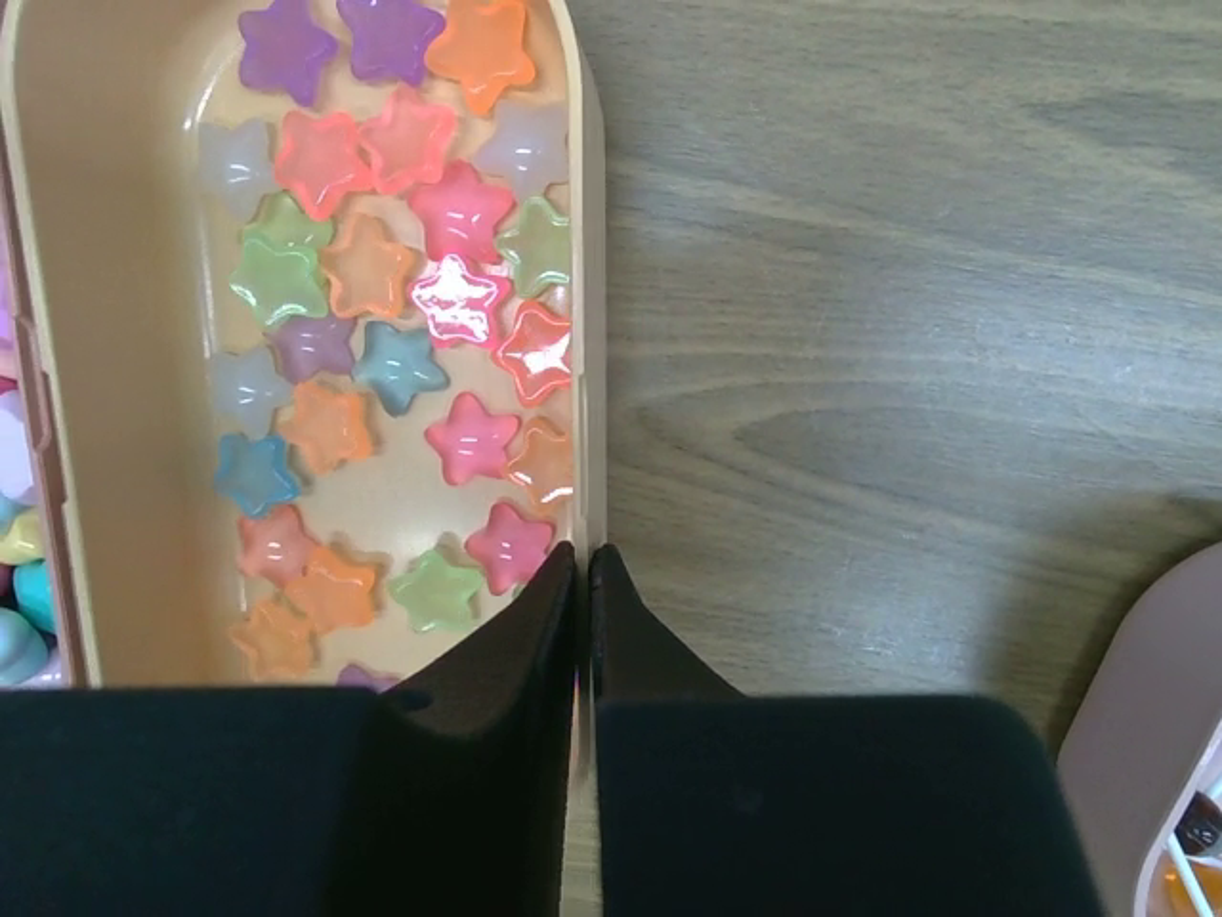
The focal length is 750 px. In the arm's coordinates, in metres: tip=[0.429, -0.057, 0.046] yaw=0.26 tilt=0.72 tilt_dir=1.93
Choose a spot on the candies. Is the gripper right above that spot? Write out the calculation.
Candies: at (457, 298)
Going straight down, the gripper lands at: (601, 524)
Gap right in the picture ≈ -0.031 m
Gap up in the picture ≈ 0.053 m
Picture right, in the arm's axes = (cos(yaw), sin(yaw)) = (cos(0.26), sin(0.26)) = (0.966, 0.257)
Picture up, in the arm's axes = (-sin(yaw), cos(yaw)) = (-0.257, 0.966)
Move = gap right * picture right + gap up * picture up = -0.031 * (0.966, 0.257) + 0.053 * (-0.257, 0.966) = (-0.044, 0.043) m
New position = tip + move = (0.429, -0.057) + (-0.044, 0.043) = (0.385, -0.014) m
Distance to move = sqrt((-0.044)^2 + 0.043^2) = 0.062 m
Lined up (within 0.02 m)? 0.062 >= 0.02, so no
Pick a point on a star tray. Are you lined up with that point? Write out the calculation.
Star tray: at (117, 381)
Going straight down, the gripper lands at: (601, 524)
Gap right in the picture ≈ -0.101 m
Gap up in the picture ≈ 0.036 m
Picture right, in the arm's axes = (cos(yaw), sin(yaw)) = (cos(0.26), sin(0.26)) = (0.966, 0.257)
Picture up, in the arm's axes = (-sin(yaw), cos(yaw)) = (-0.257, 0.966)
Move = gap right * picture right + gap up * picture up = -0.101 * (0.966, 0.257) + 0.036 * (-0.257, 0.966) = (-0.107, 0.009) m
New position = tip + move = (0.429, -0.057) + (-0.107, 0.009) = (0.322, -0.048) m
Distance to move = sqrt((-0.107)^2 + 0.009^2) = 0.107 m
Lined up (within 0.02 m)? 0.107 >= 0.02, so no
